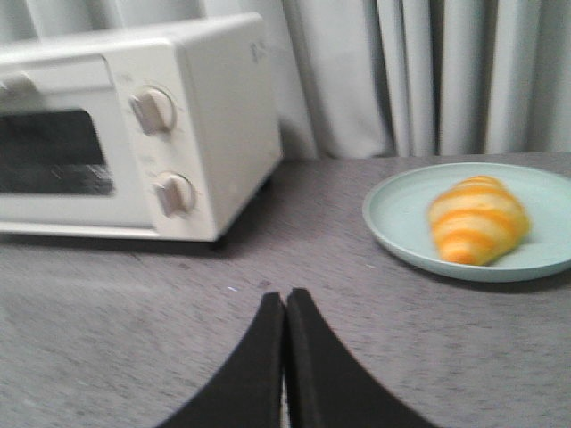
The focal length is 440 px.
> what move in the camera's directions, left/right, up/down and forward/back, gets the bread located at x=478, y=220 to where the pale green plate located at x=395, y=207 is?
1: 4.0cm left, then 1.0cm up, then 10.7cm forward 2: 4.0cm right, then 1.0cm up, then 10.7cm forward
1
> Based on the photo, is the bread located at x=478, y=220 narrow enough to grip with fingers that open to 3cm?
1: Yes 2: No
2
